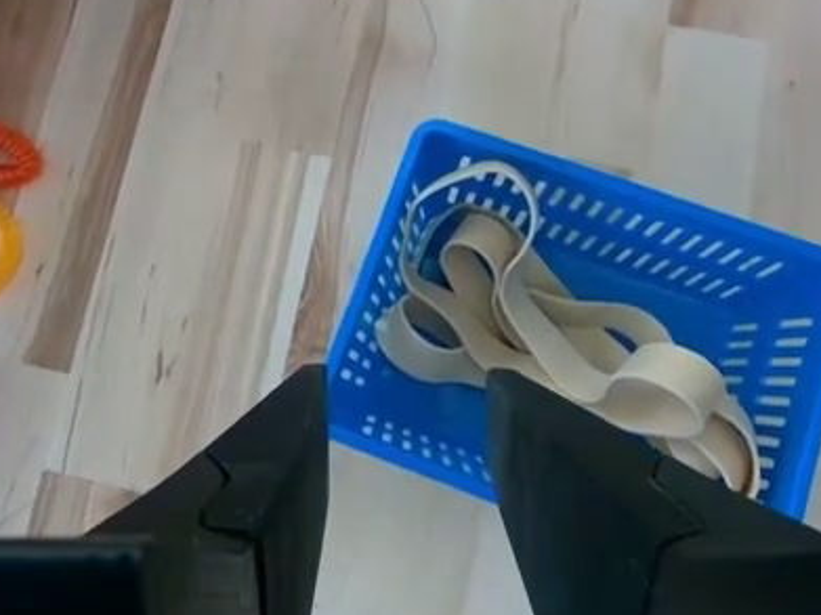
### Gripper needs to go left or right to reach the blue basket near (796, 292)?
right

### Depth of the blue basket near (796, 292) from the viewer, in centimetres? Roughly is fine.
~23 cm

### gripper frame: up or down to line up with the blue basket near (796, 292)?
down

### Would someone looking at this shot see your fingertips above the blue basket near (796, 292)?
no

